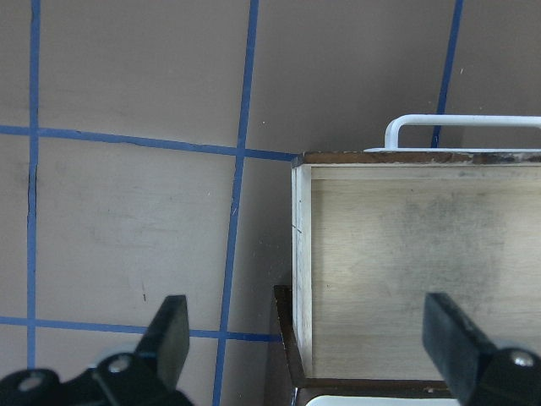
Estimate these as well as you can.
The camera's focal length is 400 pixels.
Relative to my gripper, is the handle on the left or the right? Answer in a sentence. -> Compared with the jaws, the handle is off to the right.
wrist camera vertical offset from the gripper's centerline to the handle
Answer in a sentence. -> In the gripper's frame, the handle sits relative to its pointing line, up or down, at 7.1 cm up.
